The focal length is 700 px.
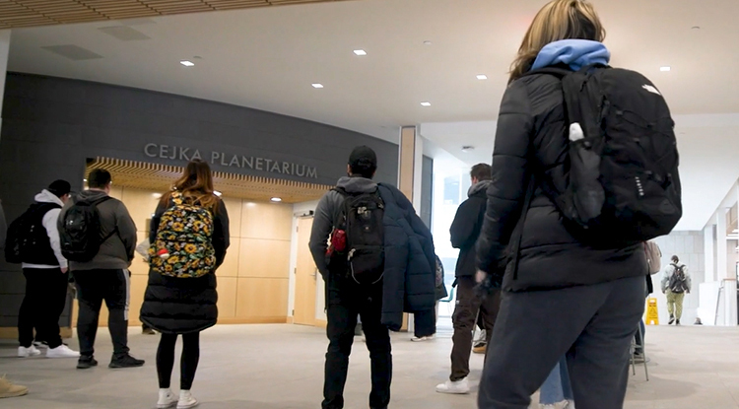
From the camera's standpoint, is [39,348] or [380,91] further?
[380,91]

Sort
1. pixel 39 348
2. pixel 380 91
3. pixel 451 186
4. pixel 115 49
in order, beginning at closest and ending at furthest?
pixel 39 348, pixel 115 49, pixel 380 91, pixel 451 186

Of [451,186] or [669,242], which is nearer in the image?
[451,186]

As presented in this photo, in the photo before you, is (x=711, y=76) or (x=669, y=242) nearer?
(x=711, y=76)

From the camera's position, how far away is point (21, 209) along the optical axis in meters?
8.77

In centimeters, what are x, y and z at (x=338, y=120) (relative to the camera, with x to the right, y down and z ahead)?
(-50, -135, 1123)

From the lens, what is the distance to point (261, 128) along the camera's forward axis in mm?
10727

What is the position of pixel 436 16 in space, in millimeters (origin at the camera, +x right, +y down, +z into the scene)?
(641, -1814, 6730)

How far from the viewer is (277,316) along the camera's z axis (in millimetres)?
12289

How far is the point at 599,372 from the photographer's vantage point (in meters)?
1.68

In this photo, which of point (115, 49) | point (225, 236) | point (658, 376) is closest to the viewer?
point (225, 236)

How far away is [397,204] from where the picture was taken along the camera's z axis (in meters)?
3.49

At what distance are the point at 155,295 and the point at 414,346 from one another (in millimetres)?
4979

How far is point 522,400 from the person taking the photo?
1.69m

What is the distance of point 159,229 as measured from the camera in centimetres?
364

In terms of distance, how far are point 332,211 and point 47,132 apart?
6.81 metres

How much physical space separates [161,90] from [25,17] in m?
3.57

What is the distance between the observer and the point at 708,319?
20.9 metres

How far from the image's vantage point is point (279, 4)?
5.40m

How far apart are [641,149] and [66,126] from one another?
884 cm

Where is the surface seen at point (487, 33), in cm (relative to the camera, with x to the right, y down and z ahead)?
(121, -176, 717)

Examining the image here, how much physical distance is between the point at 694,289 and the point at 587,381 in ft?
88.1

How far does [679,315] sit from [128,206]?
1188cm
